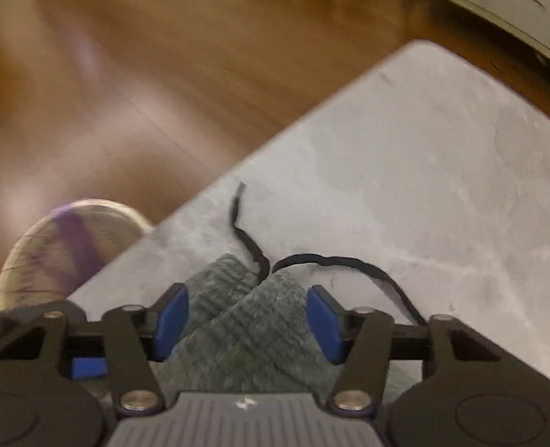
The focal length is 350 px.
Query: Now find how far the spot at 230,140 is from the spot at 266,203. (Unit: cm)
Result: Roughly 73.3cm
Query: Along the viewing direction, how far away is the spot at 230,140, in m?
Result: Roughly 0.947m
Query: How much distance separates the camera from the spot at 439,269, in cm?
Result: Roughly 22.9cm
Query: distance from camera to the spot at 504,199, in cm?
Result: Roughly 25.3cm
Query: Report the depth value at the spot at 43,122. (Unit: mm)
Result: Roughly 1054mm
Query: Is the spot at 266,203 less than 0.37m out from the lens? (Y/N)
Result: Y
